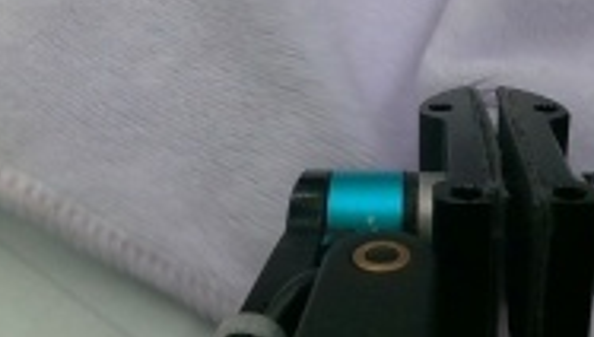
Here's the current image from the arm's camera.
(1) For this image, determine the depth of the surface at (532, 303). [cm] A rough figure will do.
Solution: 8 cm
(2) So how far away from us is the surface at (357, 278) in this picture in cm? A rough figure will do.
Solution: 7 cm
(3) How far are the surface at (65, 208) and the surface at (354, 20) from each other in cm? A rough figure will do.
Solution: 6 cm
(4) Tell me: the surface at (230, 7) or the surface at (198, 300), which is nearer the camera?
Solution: the surface at (198, 300)
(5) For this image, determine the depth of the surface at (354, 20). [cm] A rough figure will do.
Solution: 14 cm
